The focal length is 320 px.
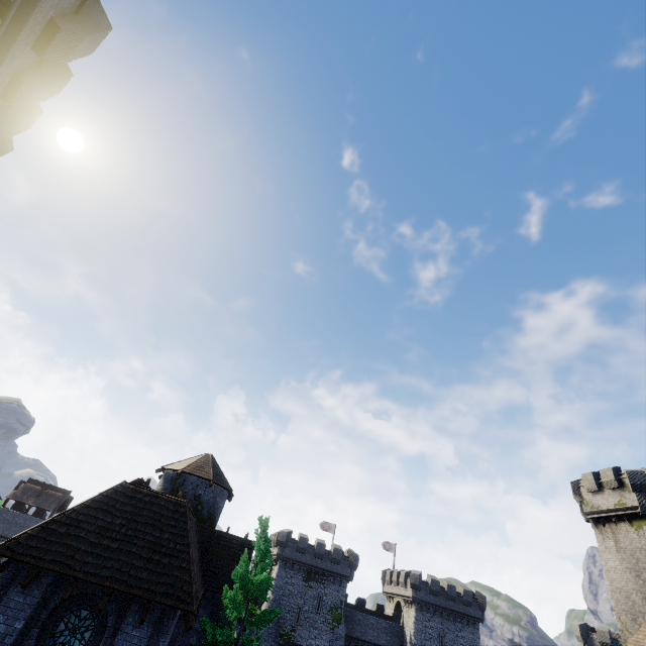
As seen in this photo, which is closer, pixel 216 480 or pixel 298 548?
pixel 216 480

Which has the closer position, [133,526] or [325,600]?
[133,526]

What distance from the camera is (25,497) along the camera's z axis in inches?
1693

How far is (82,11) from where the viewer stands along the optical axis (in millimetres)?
8891

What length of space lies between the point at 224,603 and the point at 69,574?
7.15 m

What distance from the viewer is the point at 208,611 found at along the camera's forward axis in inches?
804

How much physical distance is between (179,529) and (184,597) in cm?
256

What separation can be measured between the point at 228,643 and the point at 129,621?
4.71 m

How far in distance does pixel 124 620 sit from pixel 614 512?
41722 millimetres

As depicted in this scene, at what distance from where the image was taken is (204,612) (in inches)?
801

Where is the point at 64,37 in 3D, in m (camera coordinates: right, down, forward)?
(-6.94, -7.64, 8.66)

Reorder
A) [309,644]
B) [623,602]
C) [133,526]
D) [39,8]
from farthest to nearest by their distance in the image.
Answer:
[309,644], [623,602], [133,526], [39,8]

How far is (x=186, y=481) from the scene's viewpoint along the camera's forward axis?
24.2 metres

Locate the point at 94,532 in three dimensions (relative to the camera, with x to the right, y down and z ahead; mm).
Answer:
(-8759, 8024, 12375)

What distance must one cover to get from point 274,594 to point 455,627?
84.4 feet

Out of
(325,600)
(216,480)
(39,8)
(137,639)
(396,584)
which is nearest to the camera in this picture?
(39,8)

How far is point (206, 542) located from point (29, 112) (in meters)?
25.8

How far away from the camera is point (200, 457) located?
26.8 meters

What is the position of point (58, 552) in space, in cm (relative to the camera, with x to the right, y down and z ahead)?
(-938, 813, 1143)

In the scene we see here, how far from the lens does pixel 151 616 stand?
438 inches

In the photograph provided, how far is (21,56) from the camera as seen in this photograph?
29.3 ft

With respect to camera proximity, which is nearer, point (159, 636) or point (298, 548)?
point (159, 636)

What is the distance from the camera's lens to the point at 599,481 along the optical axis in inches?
1328
